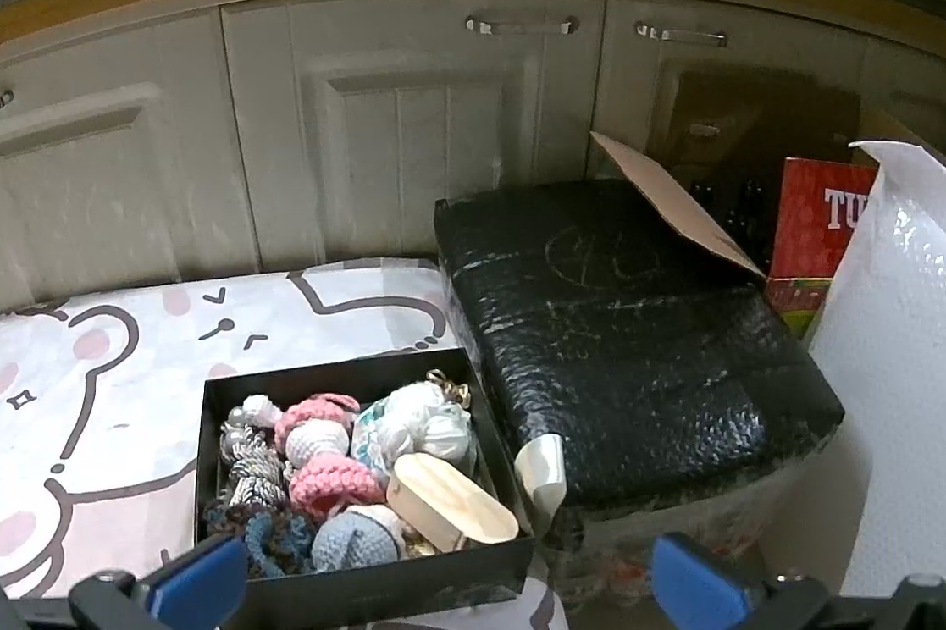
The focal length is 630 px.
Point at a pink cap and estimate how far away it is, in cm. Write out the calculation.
Location: (335, 485)
Endpoints: (289, 496), (370, 472)
Span in pixels = √((370 − 289)² + (496 − 472)²) = 84 px
Actual span ≈ 5.3 cm
Depth = focal length × actual span / span in pixels = 630 × 5.3 / 84 = 39.8 cm
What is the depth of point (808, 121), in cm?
59.6
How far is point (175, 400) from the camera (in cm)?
50.0
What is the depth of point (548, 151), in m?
0.59
